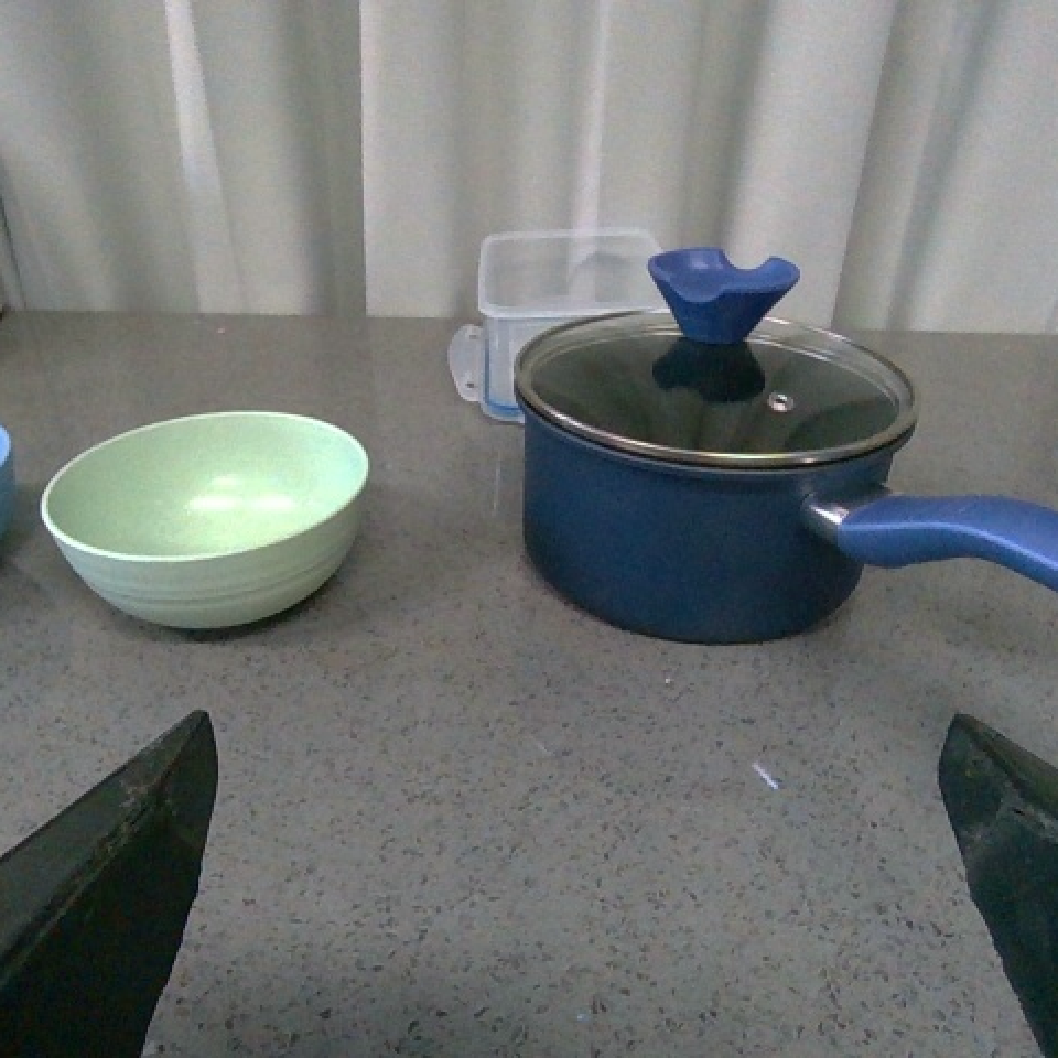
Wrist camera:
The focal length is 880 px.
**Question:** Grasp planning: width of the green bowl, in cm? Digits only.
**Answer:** 12.5

